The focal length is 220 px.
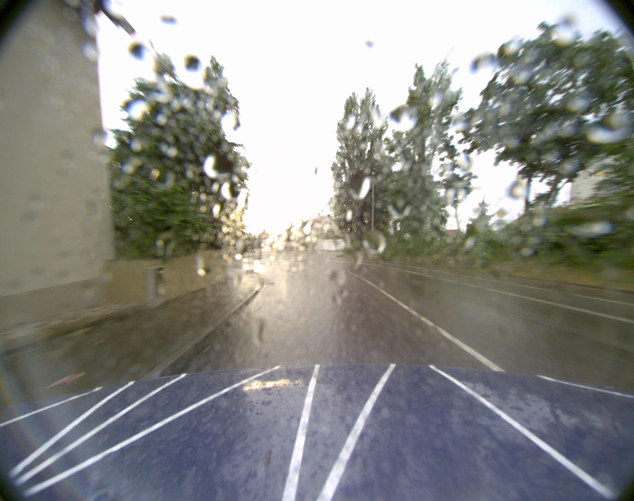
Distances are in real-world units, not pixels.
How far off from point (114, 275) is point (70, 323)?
4.59ft

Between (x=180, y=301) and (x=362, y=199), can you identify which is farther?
(x=362, y=199)

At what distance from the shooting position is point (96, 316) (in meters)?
5.25

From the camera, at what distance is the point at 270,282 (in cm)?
1223

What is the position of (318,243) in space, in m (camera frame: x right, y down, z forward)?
(0.05, -2.49, 58.58)

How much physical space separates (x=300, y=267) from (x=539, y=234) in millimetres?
15943

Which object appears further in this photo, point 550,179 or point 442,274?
point 550,179

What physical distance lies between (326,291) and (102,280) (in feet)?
21.4

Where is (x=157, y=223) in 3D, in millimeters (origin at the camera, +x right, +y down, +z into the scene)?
(-4335, -790, 6011)

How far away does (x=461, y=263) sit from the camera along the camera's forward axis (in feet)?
42.7

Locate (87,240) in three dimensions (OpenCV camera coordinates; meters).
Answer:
(-5.60, -0.31, 5.42)

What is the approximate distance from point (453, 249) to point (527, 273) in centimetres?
564

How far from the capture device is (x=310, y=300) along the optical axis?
7539 mm

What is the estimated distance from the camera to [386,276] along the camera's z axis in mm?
12110

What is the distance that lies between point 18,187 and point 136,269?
2488mm

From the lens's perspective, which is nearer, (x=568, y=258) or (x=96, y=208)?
(x=96, y=208)

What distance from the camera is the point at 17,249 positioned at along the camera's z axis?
4.10 metres

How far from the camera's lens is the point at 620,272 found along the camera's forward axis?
7.08 m

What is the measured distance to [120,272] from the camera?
5.76 metres

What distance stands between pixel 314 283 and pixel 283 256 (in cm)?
2828

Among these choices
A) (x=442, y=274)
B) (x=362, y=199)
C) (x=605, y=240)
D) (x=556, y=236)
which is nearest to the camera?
(x=605, y=240)

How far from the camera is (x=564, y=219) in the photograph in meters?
9.08

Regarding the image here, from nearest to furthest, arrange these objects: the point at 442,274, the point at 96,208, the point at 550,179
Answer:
1. the point at 96,208
2. the point at 442,274
3. the point at 550,179
